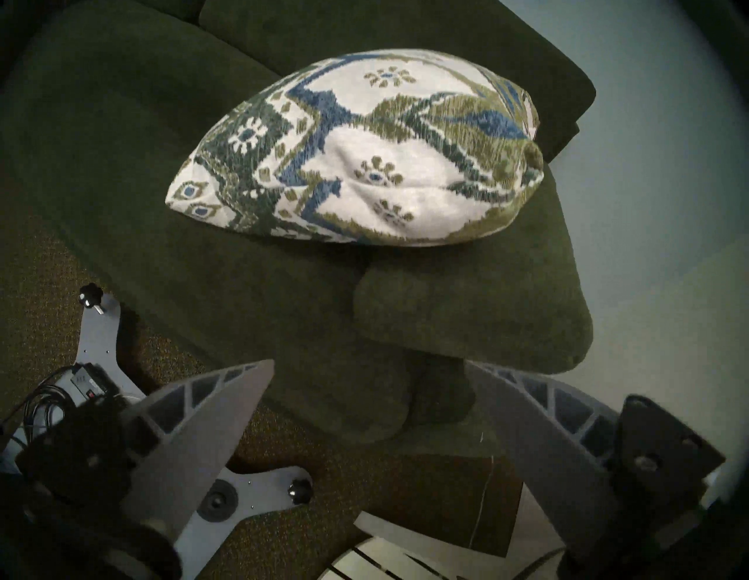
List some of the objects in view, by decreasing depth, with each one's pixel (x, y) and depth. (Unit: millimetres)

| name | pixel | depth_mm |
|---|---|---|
| white slatted object | [376, 558] | 641 |
| dark green sofa | [538, 53] | 512 |
| patterned throw pillow | [404, 147] | 195 |

